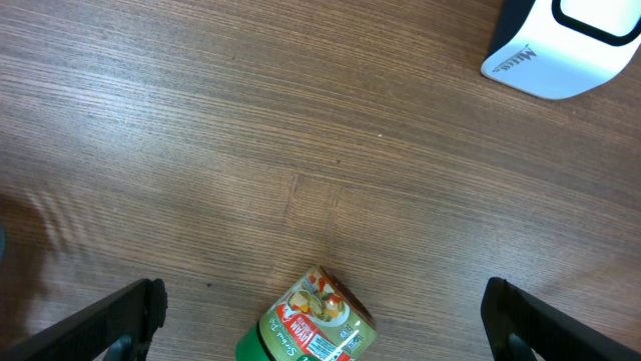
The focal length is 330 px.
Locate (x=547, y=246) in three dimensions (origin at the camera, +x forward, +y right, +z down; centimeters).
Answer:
(29.9, 21.0, 6.0)

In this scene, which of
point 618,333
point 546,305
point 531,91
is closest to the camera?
point 546,305

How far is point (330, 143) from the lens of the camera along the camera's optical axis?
0.269 meters

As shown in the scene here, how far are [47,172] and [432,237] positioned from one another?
0.310m

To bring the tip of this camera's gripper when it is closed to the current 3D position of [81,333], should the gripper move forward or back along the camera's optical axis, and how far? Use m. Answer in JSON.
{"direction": "back", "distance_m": 0.029}

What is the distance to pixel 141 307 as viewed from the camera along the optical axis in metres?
0.087

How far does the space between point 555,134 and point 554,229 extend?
0.087m

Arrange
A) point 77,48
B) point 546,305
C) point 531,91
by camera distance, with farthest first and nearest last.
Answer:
point 531,91
point 77,48
point 546,305

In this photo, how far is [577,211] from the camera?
302 mm

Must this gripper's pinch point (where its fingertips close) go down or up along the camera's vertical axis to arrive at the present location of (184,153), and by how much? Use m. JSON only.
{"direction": "up", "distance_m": 0.055}

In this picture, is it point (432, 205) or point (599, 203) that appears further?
point (599, 203)

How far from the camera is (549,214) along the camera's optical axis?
29.8 cm

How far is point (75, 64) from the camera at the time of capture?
24.2 cm

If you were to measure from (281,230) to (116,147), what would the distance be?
0.142 m

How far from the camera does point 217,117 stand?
0.257m

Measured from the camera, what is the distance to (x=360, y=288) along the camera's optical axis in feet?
0.904

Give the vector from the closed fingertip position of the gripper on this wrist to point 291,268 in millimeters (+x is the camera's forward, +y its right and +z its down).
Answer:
(172, -23, 38)

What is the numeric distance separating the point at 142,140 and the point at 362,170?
0.575 ft

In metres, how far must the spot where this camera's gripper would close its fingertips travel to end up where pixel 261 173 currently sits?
0.178

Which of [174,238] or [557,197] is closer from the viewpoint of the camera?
[174,238]

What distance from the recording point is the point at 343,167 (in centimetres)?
27.1

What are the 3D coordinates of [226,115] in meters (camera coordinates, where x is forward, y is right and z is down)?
(0.258, -0.075, -0.052)

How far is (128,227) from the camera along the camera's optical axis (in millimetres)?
250

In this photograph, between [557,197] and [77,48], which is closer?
[77,48]

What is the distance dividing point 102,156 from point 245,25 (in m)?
0.151

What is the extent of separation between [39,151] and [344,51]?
9.71 inches

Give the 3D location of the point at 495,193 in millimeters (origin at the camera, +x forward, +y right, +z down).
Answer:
(290, 156, 11)
